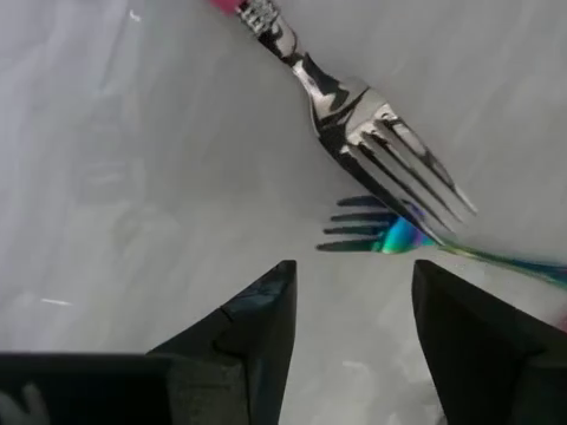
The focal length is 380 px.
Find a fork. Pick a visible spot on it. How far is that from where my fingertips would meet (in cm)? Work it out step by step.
Where the fingertips would meet: pixel (352, 283), depth ≈ 11.0 cm
Fork: pixel (376, 146), depth ≈ 13.6 cm
Forward = object depth - fingertip depth = 13.6 - 11.0 = 2.6 cm
Right of the fingertips ≈ 1.1 cm
Down from the fingertips ≈ -4.4 cm
Distance = √(forward² + right² + down²) = √(2.6² + 1.1² + (-4.4)²) = 5.2 cm
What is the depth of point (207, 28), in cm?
10.7
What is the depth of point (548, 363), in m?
0.05
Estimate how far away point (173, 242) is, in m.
0.13
